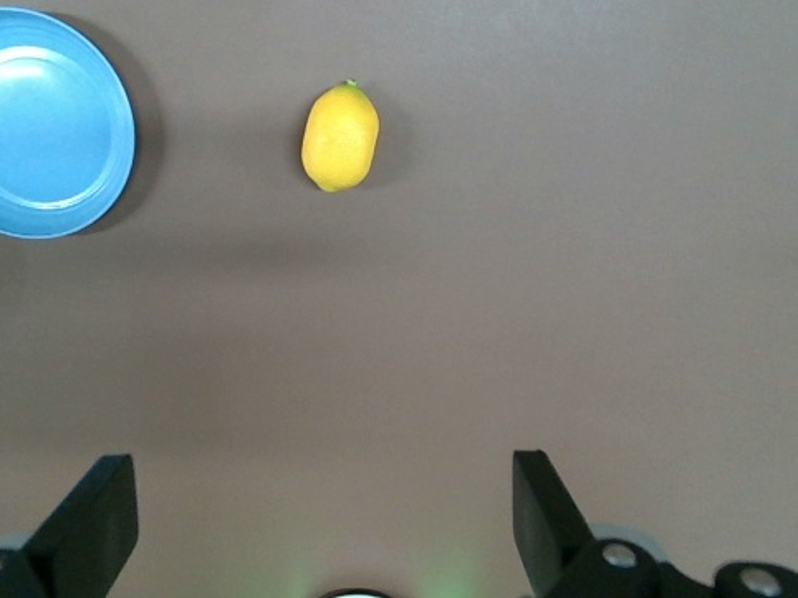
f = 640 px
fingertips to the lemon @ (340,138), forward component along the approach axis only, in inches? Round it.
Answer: 14 in
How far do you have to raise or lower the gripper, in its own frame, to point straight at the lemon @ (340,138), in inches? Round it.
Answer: up: 4 in
